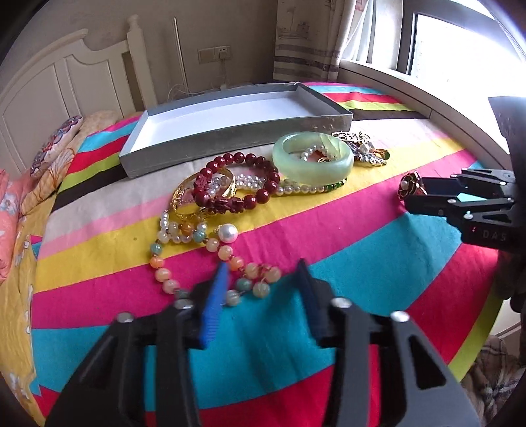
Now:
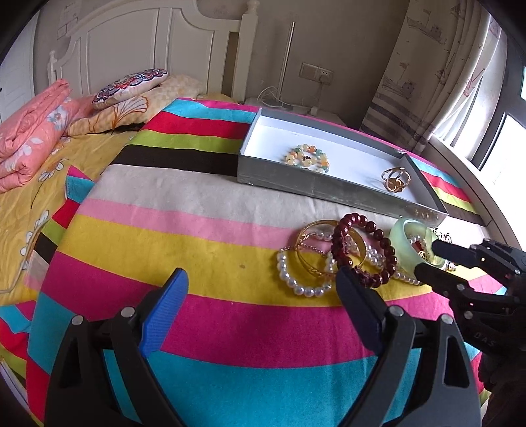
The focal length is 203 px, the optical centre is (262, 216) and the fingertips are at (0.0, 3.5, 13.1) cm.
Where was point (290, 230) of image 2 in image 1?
[170, 195]
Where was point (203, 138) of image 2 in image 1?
[108, 159]
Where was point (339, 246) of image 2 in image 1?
[195, 188]
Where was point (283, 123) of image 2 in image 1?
[171, 113]
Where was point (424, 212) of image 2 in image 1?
[323, 123]
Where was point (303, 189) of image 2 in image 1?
[179, 157]
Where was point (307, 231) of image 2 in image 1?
[181, 189]
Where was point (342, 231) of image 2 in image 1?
[202, 174]
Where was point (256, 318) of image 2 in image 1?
[149, 274]
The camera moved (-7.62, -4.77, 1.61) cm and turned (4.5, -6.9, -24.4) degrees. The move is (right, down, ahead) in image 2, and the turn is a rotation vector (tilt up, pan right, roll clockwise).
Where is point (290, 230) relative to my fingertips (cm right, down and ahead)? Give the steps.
Same point in image 1: (170, 195)
Lens distortion: too large to triangulate
Depth by eye ≈ 17.3 cm
Right of the camera = (x − centre x) × depth ÷ focal length = (290 − 262) × 17.3 ÷ 203 = 2.4 cm
Down from the camera = (y − centre y) × depth ÷ focal length = (230 − 216) × 17.3 ÷ 203 = 1.2 cm
From the fingertips = (right, down, depth) − fingertips = (2.4, 1.2, 17.3) − (0.0, 3.5, 13.1) = (2.4, -2.3, 4.2) cm
Between the fingers? no
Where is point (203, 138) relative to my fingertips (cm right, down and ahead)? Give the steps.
Same point in image 1: (108, 159)
Lens distortion: too large to triangulate
Depth by eye ≈ 25.9 cm
Right of the camera ≈ -8.2 cm
Down from the camera ≈ -10.8 cm
From the fingertips = (right, down, depth) − fingertips = (-8.2, -10.8, 25.9) − (0.0, 3.5, 13.1) = (-8.2, -14.3, 12.8) cm
Between the fingers? no
